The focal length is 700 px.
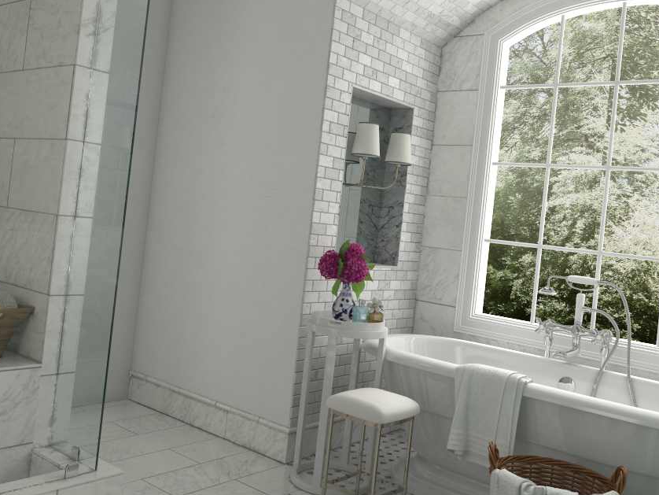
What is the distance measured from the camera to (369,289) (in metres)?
4.55

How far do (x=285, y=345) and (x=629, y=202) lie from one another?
6462 millimetres

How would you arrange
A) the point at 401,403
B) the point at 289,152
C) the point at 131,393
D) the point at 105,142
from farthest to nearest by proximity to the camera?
1. the point at 131,393
2. the point at 289,152
3. the point at 401,403
4. the point at 105,142

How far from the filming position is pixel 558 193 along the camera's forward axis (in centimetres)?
955

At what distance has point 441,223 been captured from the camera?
4879mm

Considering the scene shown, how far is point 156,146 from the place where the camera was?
5.00m

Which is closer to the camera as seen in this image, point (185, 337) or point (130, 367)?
point (185, 337)

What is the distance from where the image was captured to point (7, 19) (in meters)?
2.66

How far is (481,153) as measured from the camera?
4.70 m

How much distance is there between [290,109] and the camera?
4184 mm

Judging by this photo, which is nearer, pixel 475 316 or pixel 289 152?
pixel 289 152

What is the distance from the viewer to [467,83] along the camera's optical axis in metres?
4.78

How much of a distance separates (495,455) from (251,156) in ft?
7.76

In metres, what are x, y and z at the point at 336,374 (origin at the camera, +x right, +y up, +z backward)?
(0.05, -0.78, -4.38)

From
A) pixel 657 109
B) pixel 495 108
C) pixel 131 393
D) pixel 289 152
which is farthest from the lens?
pixel 657 109

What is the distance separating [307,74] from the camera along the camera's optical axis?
4.11m

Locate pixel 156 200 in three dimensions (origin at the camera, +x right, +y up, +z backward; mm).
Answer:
(-1230, 338, -4976)

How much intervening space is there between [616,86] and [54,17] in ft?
10.4

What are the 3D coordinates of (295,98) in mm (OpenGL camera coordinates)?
(-207, 897, -4166)

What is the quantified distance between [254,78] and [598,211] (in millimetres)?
6318

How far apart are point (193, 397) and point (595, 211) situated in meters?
6.56

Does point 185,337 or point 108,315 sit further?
point 185,337

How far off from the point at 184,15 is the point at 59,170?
7.81 feet
